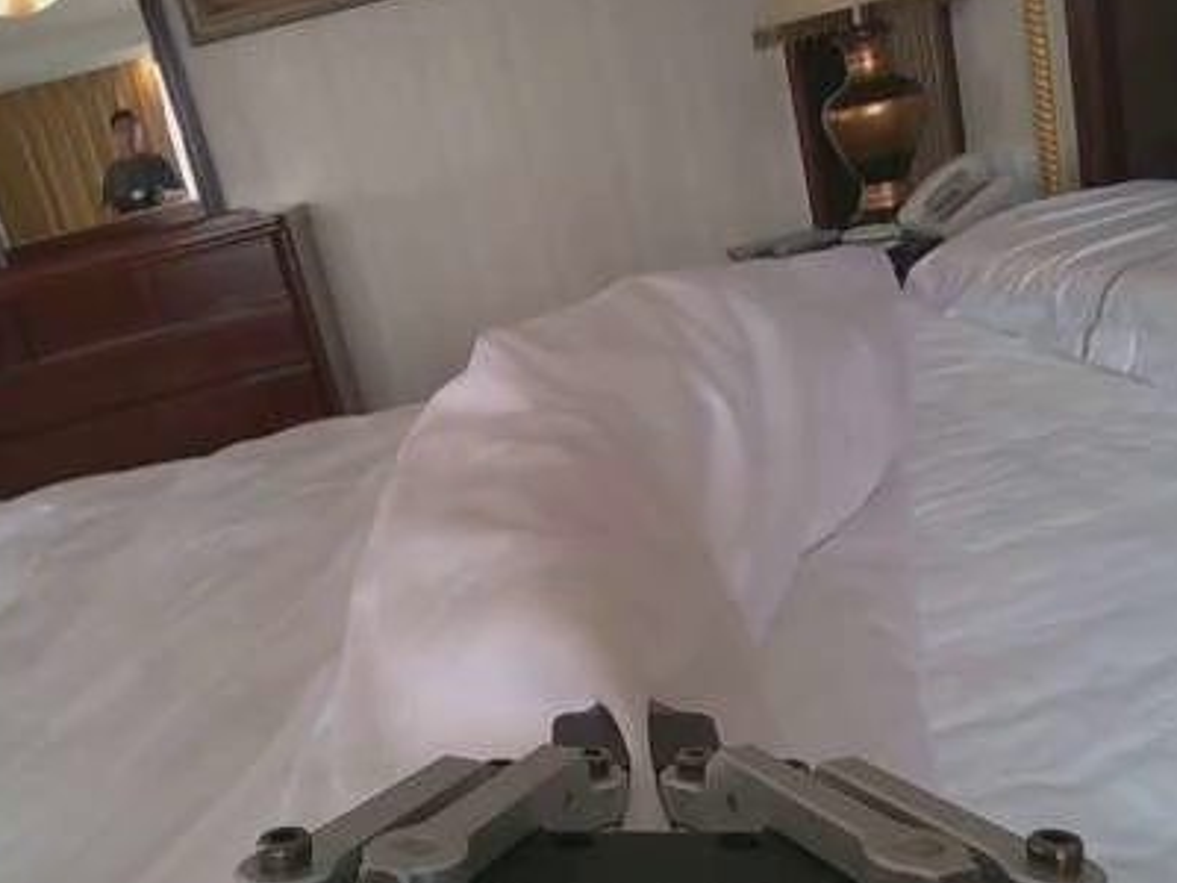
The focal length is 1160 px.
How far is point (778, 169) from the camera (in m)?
3.61
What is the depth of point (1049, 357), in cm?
136.6
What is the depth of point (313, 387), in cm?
318.4
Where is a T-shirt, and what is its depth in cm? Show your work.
Position in the image: (136, 181)
Opposite edges: (104, 188), (174, 175)
Size in the image = √((174 − 104)² + (188 − 175)²) = 71 px
True size ≈ 20.7 cm
Distance = focal length × true size / size in the image = 1160 × 20.7 / 71 = 338.2 cm
